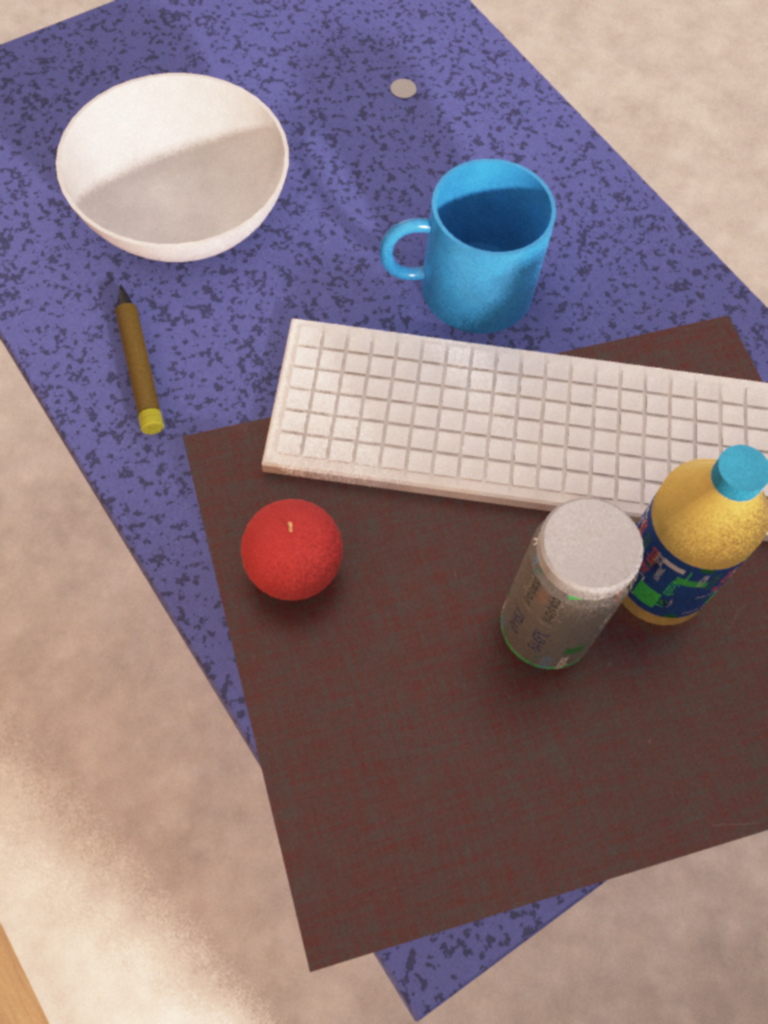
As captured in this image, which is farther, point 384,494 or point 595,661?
point 384,494

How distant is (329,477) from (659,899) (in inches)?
30.24

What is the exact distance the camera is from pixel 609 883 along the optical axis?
1.243 meters

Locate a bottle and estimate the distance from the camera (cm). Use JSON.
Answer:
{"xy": [699, 533], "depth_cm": 62.1}

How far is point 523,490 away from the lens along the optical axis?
0.757 metres

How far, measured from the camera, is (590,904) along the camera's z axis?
1.232 metres

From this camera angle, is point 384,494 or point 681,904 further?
point 681,904

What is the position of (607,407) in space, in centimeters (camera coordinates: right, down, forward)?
(16.7, -7.8, 78.8)

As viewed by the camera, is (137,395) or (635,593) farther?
(137,395)

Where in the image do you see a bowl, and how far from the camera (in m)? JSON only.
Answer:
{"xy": [173, 165], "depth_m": 0.883}

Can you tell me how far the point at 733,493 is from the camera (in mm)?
593

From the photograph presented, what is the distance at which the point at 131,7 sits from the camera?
97.1 cm

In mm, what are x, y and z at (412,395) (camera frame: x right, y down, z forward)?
(21, -87, 783)

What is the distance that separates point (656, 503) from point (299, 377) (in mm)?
285

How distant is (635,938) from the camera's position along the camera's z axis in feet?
3.997

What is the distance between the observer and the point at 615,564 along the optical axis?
0.594 meters

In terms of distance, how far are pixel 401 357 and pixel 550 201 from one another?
15.7cm

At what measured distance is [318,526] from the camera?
2.256 ft

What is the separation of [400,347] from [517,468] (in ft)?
0.434
